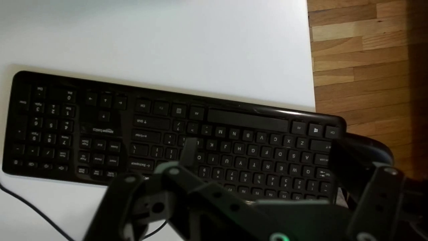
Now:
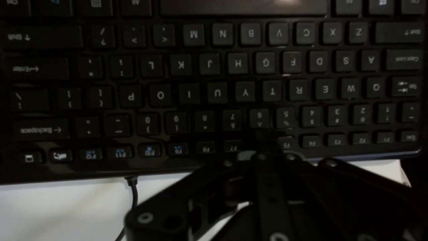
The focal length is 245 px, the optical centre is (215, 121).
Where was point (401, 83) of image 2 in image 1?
[321, 171]
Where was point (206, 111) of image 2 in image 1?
[219, 169]
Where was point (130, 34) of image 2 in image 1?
[190, 127]
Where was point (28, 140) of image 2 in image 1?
[133, 168]
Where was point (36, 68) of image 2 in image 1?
[145, 136]
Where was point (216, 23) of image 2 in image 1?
[231, 128]
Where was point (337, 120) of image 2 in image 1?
[285, 185]
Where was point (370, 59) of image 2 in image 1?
[306, 157]
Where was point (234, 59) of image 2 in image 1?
[237, 146]
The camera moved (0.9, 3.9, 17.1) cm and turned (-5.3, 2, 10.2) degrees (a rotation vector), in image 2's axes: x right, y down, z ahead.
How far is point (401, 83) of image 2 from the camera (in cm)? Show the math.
In image 1: (321, 171)
Lens distortion: small
Without the rotation = (321, 171) rotated by (5.3, -2, -10.2) degrees = (315, 129)
Shift in x = 315 − 401 = -86 px
Pixels from centre = 315 − 215 = 100 px
Depth = (focal length × move right − pixels from centre × move ahead) / shift = (245 × 0.9 − 100 × 17.1) / (-86) = (220.5 − 1710) / (-86) = -1489.5 / (-86) = 17.3 cm
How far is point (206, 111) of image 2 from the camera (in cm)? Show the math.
In image 1: (219, 169)
Lens distortion: small
Without the rotation = (219, 169) rotated by (5.3, -2, -10.2) degrees = (217, 145)
Shift in y = 145 − 111 = 34 px
Pixels from centre = 145 − 121 = 24 px
Depth = (focal length × move down − pixels from centre × move ahead) / shift = (245 × 3.9 − 24 × 17.1) / 34 = (955.5 − 410.4) / 34 = 545.1 / 34 = 16.0 cm
